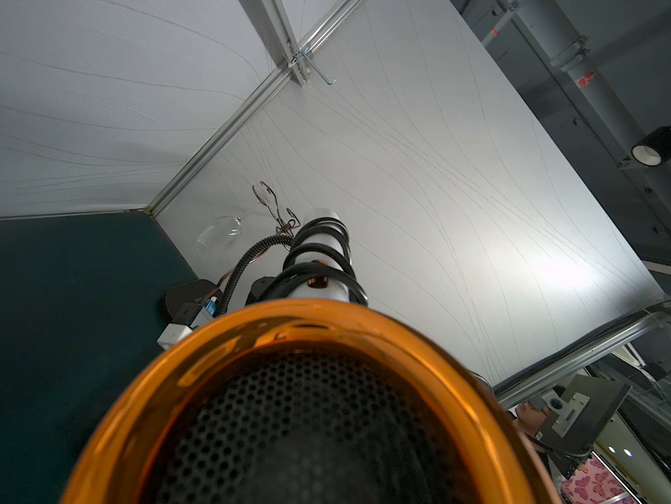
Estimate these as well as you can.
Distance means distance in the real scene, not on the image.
So how far is the spot at pixel <217, 137> from the spot at pixel <21, 181>? Roughly is fine.
Answer: The distance is about 0.44 m.
Can you tell how far the spot at pixel <60, 481> is from the camera? Roughly is fine.
Answer: Approximately 0.32 m.
In this picture, how far from the camera is the spot at pixel <352, 92>? Roughly is fine.
Answer: I'd estimate 0.74 m.
which one closer to camera, the spot at pixel <46, 112> or the spot at pixel <21, 181>?
Answer: The spot at pixel <46, 112>, by the look of it.
how much behind the spot at pixel <94, 392> is the spot at pixel <589, 72>
Roughly is fine.
Answer: The spot at pixel <589, 72> sits 1.66 m further back.
What is the depth value of the spot at pixel <217, 137>? Roughly is fine.
Answer: The camera is 0.75 m from the spot at pixel <217, 137>.
How far is the spot at pixel <94, 392> from the spot at pixel <589, 72>? Roughly is fine.
Answer: It comes to 2.96 m.
